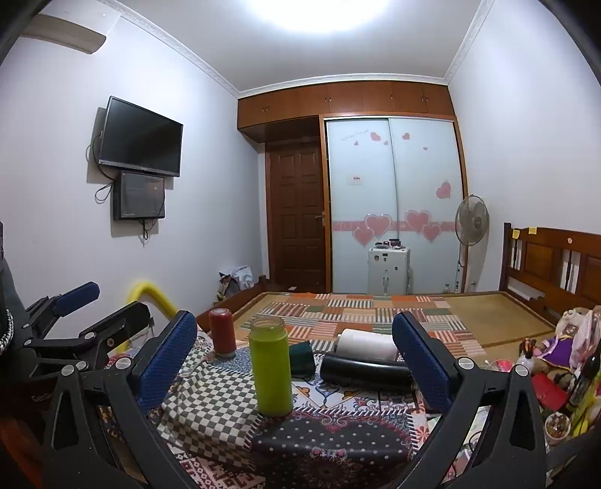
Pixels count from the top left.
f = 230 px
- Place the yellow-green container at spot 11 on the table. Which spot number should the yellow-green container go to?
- Spot 11
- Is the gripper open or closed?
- Open
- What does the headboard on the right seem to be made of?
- Wood
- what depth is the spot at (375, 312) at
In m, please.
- About 1.21 meters.
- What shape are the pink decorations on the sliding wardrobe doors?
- Hearts
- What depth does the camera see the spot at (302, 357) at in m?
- About 0.44 meters.
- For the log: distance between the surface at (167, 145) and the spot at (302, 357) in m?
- About 1.59 meters.
